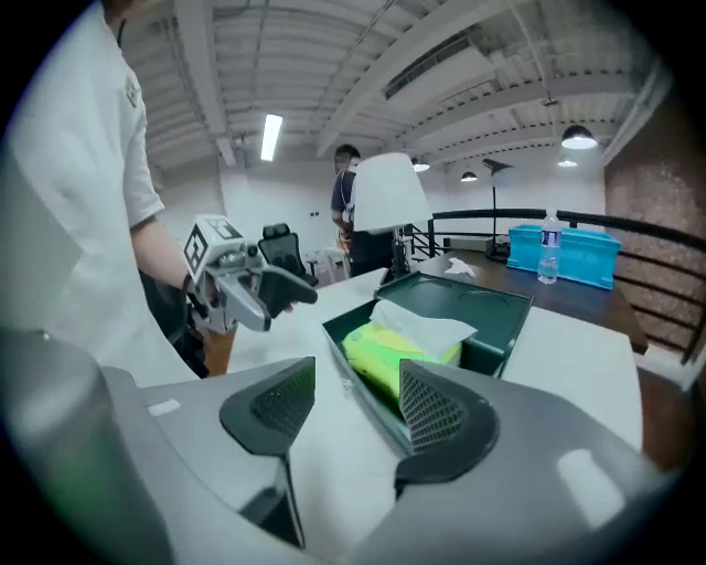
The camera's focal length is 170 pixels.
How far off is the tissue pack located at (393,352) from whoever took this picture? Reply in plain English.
The tissue pack located at (393,352) appears at a camera distance of 176 millimetres.

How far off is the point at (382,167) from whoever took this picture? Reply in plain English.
The point at (382,167) appears at a camera distance of 341 millimetres.

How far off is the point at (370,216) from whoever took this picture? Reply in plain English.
The point at (370,216) appears at a camera distance of 370 millimetres.

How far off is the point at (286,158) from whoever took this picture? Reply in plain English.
The point at (286,158) appears at a camera distance of 3070 millimetres.

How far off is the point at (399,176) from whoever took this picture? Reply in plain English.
The point at (399,176) appears at a camera distance of 343 millimetres.

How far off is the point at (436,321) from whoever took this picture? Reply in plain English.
The point at (436,321) appears at a camera distance of 184 millimetres.

